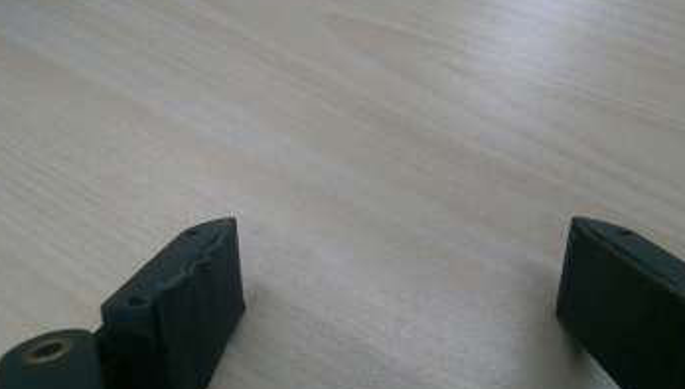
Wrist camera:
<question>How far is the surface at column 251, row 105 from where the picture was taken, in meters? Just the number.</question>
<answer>0.142</answer>
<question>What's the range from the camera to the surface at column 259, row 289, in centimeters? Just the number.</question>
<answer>11.0</answer>
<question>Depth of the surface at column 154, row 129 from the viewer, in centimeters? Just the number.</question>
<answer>13.8</answer>
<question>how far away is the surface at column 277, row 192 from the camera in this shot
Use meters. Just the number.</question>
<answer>0.125</answer>
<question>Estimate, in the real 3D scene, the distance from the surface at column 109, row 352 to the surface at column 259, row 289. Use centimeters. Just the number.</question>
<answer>5.0</answer>
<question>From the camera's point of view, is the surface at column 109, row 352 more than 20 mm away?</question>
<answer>Yes.</answer>
